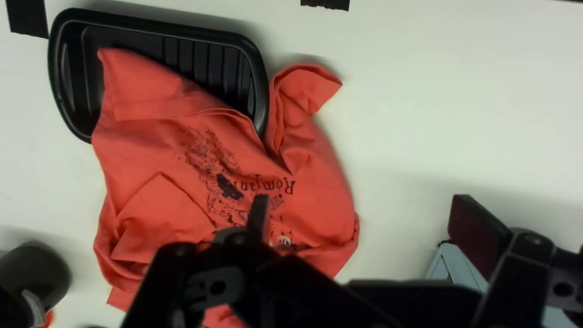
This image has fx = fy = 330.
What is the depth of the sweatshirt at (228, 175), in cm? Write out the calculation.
Actual size ≈ 31.0 cm
Edges: (105, 179), (343, 173)
Size in the image = √((343 − 105)² + (179 − 173)²) = 238 px
Distance from the camera = focal length × actual size ÷ size in the image = 330 × 31.0 ÷ 238 = 43.0 cm
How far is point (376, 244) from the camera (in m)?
0.448
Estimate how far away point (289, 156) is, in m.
0.376
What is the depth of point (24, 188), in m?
0.496
